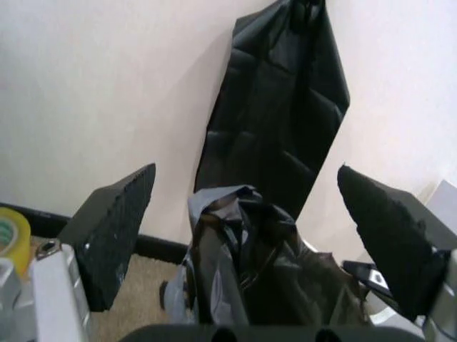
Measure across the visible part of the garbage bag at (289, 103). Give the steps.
True size ≈ 25.9 cm
Opposite edges: (221, 85), (342, 118)
Apparent size = √((342 − 221)² + (118 − 85)²) = 125 px
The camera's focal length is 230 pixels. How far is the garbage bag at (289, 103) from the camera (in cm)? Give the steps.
Depth = focal length × true size ÷ apparent size = 230 × 25.9 ÷ 125 = 47.7 cm
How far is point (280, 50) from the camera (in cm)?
46.8
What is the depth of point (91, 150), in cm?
48.7
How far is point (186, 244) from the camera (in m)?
0.631
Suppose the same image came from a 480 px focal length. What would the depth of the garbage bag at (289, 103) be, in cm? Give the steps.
Depth = focal length × true size ÷ apparent size = 480 × 25.9 ÷ 125 = 99.5 cm
